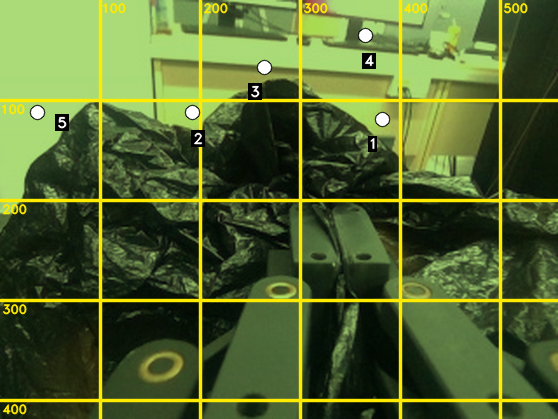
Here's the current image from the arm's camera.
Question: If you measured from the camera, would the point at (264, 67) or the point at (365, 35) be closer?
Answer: The closer one is the point at (264, 67).

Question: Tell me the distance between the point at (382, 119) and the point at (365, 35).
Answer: It's about 0.55 m.

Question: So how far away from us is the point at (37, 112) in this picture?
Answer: It's roughly 1.30 m from the lens.

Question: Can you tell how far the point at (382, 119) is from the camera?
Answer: Somewhere near 1.59 m.

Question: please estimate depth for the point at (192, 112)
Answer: Depth: 1.43 m.

